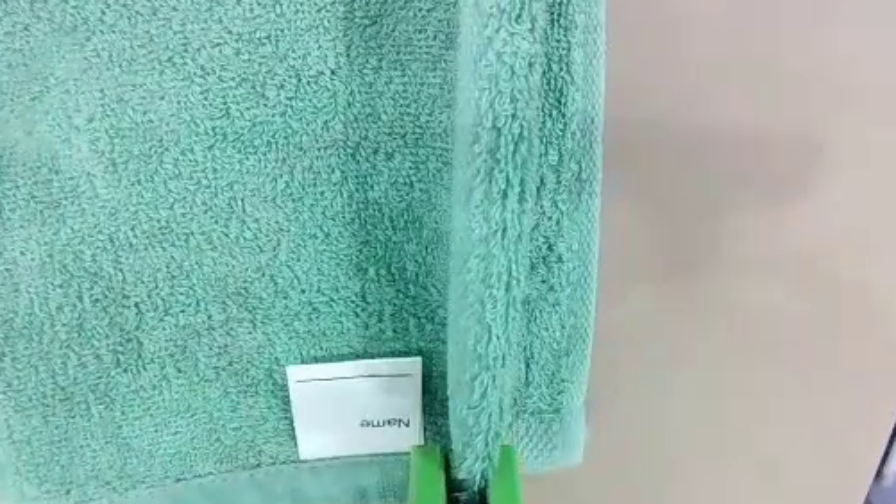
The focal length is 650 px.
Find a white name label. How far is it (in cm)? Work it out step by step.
Location: (355, 406)
Edges: (292, 413), (421, 404)
Size in pixels = √((421 − 292)² + (413 − 404)²) = 129 px
Actual size ≈ 3.1 cm
Depth = focal length × actual size / size in pixels = 650 × 3.1 / 129 = 15.6 cm
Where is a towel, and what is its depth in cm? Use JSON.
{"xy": [172, 152], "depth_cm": 12.4}
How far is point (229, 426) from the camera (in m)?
0.150
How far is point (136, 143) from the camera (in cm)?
12.1
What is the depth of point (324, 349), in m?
0.147
